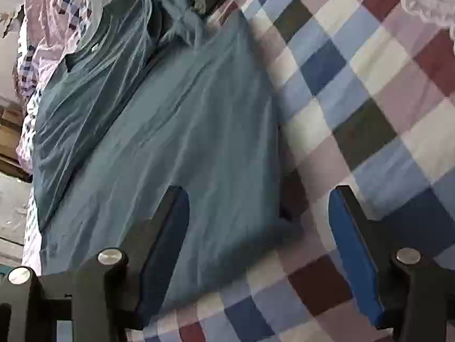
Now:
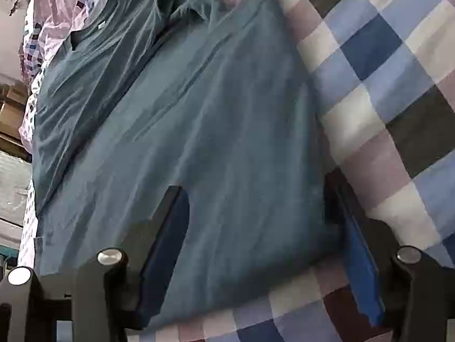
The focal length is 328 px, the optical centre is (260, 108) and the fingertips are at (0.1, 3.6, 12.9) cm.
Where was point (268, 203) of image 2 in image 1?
[243, 198]
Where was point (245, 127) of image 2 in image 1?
[225, 137]
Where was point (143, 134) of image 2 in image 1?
[141, 147]
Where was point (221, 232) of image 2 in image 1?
[208, 222]
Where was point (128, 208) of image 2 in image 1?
[129, 216]
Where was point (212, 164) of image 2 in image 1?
[200, 169]
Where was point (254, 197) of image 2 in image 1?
[233, 194]
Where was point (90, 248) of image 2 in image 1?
[93, 254]
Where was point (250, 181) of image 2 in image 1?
[230, 181]
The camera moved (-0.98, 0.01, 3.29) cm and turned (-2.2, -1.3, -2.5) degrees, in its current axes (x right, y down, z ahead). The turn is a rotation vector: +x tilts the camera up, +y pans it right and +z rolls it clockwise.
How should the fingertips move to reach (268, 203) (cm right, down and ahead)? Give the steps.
In image 1: (243, 198)
Lens distortion: too large to triangulate
Depth ≈ 13.0 cm
Right of the camera = (x - centre x) × depth / focal length = (268 - 260) × 13.0 / 328 = 0.3 cm
Down from the camera = (y - centre y) × depth / focal length = (203 - 108) × 13.0 / 328 = 3.8 cm
Offset = (right, down, depth) - fingertips = (0.3, 3.8, 13.0) - (0.1, 3.6, 12.9) = (0.2, 0.2, 0.1) cm
Would closing now pinch that exact spot? yes
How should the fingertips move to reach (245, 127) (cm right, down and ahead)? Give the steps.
In image 1: (225, 137)
Lens distortion: too large to triangulate
Depth ≈ 16.2 cm
Right of the camera = (x - centre x) × depth / focal length = (245 - 260) × 16.2 / 328 = -0.7 cm
Down from the camera = (y - centre y) × depth / focal length = (127 - 108) × 16.2 / 328 = 0.9 cm
Offset = (right, down, depth) - fingertips = (-0.7, 0.9, 16.2) - (0.1, 3.6, 12.9) = (-0.8, -2.7, 3.3) cm
Would closing now pinch that exact spot? no
